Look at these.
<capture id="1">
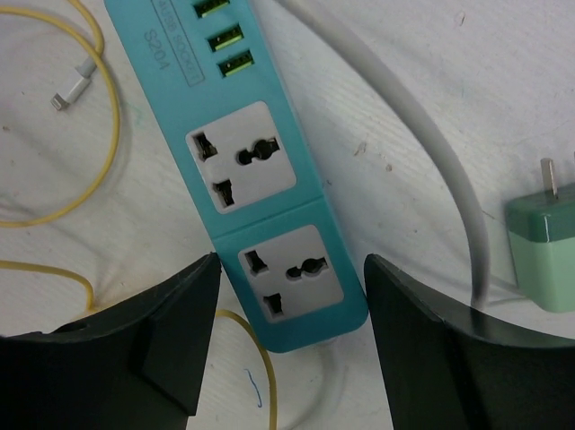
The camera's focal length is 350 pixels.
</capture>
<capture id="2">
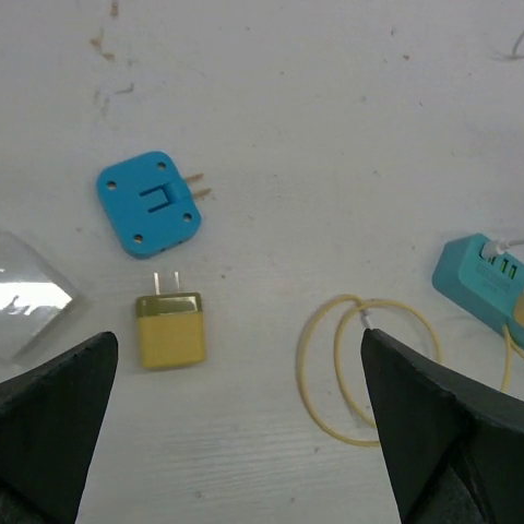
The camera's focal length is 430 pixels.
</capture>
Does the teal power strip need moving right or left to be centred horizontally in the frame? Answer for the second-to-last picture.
Right.

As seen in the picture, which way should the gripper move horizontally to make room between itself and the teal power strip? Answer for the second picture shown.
Left.

